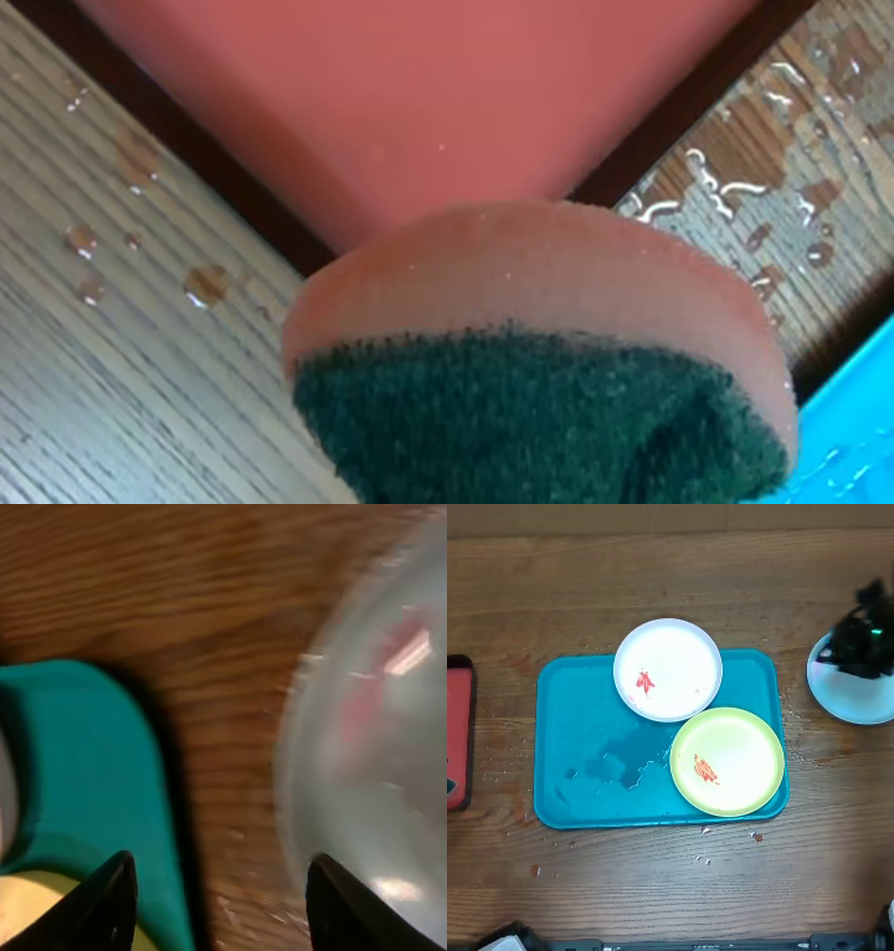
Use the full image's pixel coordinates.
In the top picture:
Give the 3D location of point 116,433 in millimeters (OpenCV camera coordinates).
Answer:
(-104, 58, 274)

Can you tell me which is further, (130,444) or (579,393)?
(130,444)

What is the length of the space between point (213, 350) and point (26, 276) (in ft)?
0.200

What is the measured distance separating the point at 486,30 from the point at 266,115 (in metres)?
0.073

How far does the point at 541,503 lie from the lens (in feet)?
0.228

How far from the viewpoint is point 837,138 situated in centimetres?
27.4

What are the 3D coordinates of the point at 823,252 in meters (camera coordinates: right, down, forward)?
(0.133, 0.000, 0.277)

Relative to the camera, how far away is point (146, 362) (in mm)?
272

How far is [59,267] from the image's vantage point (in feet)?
0.879

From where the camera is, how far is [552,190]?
264 mm

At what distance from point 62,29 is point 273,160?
0.220 feet

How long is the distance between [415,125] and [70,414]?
0.469 feet

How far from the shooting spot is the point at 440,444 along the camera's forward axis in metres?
0.071

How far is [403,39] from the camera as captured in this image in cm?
25.8

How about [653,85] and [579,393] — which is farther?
[653,85]

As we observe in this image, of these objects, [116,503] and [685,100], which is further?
[116,503]

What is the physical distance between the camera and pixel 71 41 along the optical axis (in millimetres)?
234

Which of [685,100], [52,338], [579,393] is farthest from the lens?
[52,338]

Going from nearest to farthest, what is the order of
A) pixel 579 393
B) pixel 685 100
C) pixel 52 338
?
pixel 579 393, pixel 685 100, pixel 52 338

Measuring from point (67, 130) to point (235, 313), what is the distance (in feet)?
0.250

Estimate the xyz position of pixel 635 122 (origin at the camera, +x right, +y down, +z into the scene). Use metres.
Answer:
(0.062, -0.042, 0.264)

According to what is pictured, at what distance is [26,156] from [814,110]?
25.7cm

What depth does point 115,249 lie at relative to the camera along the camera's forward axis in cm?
26.8
